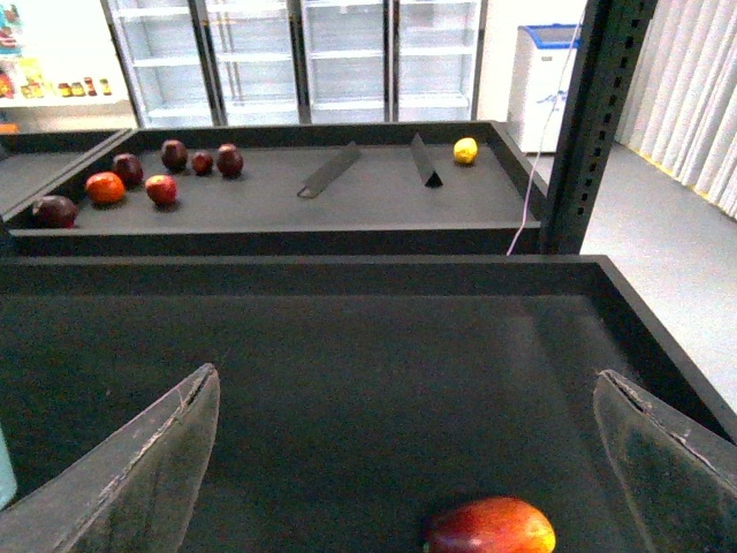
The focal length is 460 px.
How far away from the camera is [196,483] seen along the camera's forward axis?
0.089 meters

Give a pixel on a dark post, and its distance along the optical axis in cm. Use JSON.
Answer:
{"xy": [587, 128], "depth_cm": 66.3}

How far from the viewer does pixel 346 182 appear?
1.212 m

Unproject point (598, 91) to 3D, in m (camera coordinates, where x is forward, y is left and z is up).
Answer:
(0.630, -0.317, 0.264)

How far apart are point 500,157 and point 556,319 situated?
2.313ft

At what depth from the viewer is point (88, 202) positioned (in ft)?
3.702

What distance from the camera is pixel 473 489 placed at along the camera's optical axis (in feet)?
1.620

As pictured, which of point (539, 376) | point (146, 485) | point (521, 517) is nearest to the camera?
point (146, 485)

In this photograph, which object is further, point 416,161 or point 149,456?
point 416,161

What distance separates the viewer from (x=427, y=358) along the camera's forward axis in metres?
0.674

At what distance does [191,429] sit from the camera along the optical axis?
0.277 feet

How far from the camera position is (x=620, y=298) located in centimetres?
69.5

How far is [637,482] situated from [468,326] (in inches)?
25.94

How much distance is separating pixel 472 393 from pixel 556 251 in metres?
0.321

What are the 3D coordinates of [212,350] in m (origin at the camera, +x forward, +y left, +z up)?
(0.691, 0.236, -0.104)

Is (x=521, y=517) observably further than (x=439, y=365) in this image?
No

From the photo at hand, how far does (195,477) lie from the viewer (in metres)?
0.087
